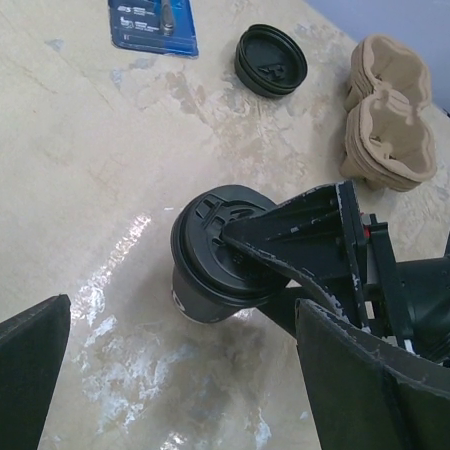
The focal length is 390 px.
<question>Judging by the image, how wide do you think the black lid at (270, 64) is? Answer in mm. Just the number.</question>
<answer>90</answer>
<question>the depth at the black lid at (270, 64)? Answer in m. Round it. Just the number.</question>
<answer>0.48</answer>
